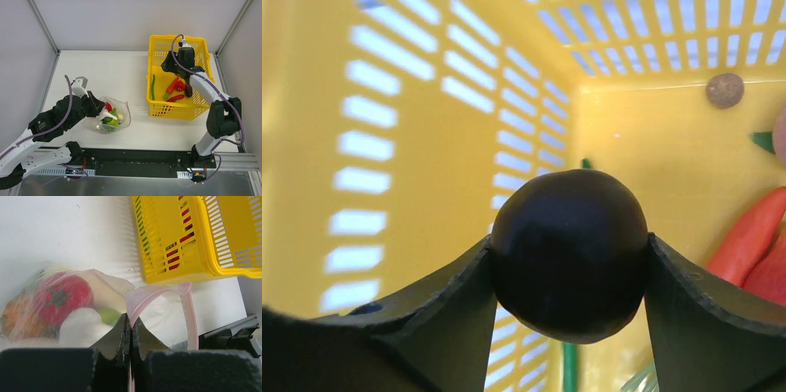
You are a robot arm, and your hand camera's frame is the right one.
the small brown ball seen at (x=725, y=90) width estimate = 2.7 centimeters
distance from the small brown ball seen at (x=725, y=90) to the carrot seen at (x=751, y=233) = 10.8 centimeters
